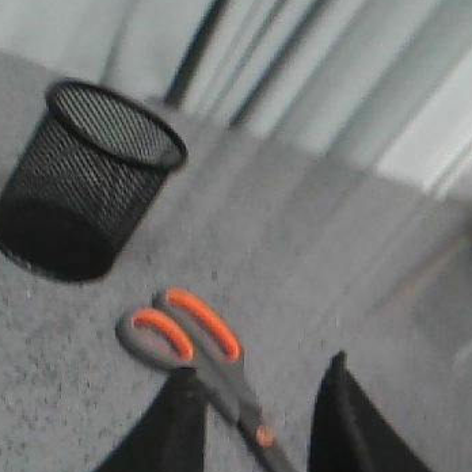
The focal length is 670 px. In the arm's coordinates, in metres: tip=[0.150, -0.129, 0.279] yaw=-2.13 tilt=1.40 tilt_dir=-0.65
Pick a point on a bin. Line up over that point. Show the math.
Bin: at (79, 186)
Spot straight below the gripper: below the image
Error right in the image ≈ -0.046 m
Error up in the image ≈ 0.252 m
Image right, in the arm's axes = (cos(yaw), sin(yaw)) = (cos(-2.13), sin(-2.13)) = (-0.531, -0.848)
Image up, in the arm's axes = (-sin(yaw), cos(yaw)) = (0.848, -0.531)
Move = error right * image right + error up * image up = -0.046 * (-0.531, -0.848) + 0.252 * (0.848, -0.531) = (0.238, -0.095) m
Target = tip + move = (0.150, -0.129) + (0.238, -0.095) = (0.388, -0.224) m
Length of the move = sqrt(0.238^2 + (-0.095)^2) = 0.256 m
Lined up to begin with (within 0.02 m)? 0.256 >= 0.02, so no
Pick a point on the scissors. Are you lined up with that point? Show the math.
Scissors: at (179, 332)
Spot straight below the gripper: below the image
Error right in the image ≈ 0.042 m
Error up in the image ≈ 0.232 m
Image right, in the arm's axes = (cos(yaw), sin(yaw)) = (cos(-2.13), sin(-2.13)) = (-0.531, -0.848)
Image up, in the arm's axes = (-sin(yaw), cos(yaw)) = (0.848, -0.531)
Move = error right * image right + error up * image up = 0.042 * (-0.531, -0.848) + 0.232 * (0.848, -0.531) = (0.174, -0.159) m
Target = tip + move = (0.150, -0.129) + (0.174, -0.159) = (0.324, -0.288) m
Length of the move = sqrt(0.174^2 + (-0.159)^2) = 0.236 m
Lined up (within 0.02 m)? 0.236 >= 0.02, so no
